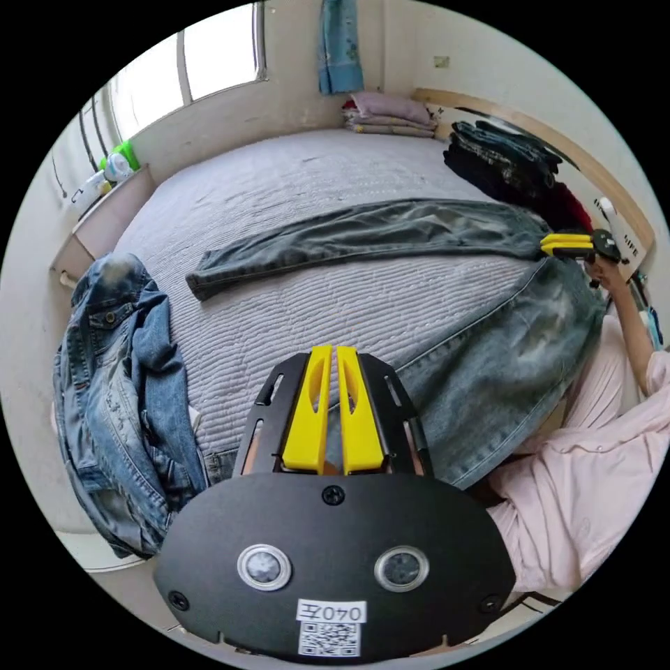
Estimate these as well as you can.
1. What's the depth of the spot at pixel 377,225 in this frame? (Unit: m) Number only.
0.377
2. The spot at pixel 338,286 and the spot at pixel 285,355: which one is nearer to the camera?
spot at pixel 285,355
3. Looking at this photo, what's the depth of the spot at pixel 270,266? (Unit: m) Number only.
0.315
4. The spot at pixel 279,326 is how far from the camera? (Unit: m) Number only.
0.285
5. Find the depth of the spot at pixel 263,193. (Unit: m) Number only.
0.514
6. What is the distance between the camera and the spot at pixel 449,255? (Unit: m) Number only.
0.344
7. How much is the distance from the spot at pixel 377,225 to the spot at pixel 338,286? (Unit: m) Number only.
0.192
